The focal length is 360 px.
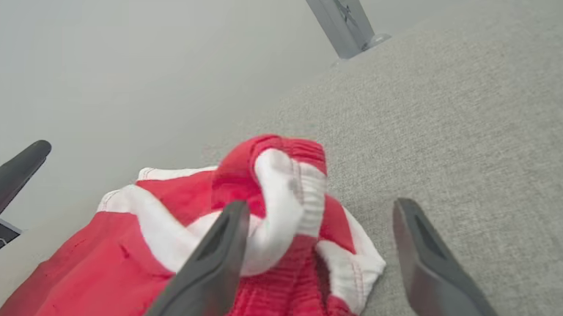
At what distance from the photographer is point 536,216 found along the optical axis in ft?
0.371

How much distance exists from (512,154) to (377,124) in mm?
77

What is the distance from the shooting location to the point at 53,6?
60.3 cm

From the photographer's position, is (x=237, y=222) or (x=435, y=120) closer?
(x=237, y=222)

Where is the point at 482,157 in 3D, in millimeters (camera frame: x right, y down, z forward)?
(83, 0, 142)

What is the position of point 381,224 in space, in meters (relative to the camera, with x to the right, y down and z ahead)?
(0.042, 0.028, 0.148)

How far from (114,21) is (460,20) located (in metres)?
0.549

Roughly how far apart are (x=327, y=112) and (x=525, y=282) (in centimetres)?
16.7

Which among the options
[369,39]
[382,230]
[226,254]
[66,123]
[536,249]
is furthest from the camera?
[66,123]

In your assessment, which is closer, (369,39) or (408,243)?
(408,243)

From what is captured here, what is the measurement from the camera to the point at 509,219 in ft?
0.385

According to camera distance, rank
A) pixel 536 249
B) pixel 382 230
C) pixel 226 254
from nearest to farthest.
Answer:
pixel 226 254
pixel 536 249
pixel 382 230

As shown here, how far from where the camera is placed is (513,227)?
0.115 meters

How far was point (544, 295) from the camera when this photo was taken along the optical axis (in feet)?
0.315

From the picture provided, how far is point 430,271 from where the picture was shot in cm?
7.5

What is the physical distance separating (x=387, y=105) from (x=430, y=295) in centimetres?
15.0

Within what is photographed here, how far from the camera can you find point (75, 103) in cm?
72.6

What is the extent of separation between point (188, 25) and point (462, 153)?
1.782 feet

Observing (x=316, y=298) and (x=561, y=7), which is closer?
(x=316, y=298)

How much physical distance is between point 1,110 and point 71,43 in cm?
24.9

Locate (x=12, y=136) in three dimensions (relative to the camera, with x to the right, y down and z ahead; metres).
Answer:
(-0.561, -0.044, 0.800)

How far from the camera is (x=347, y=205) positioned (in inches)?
6.59

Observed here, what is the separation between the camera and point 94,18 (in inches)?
24.00
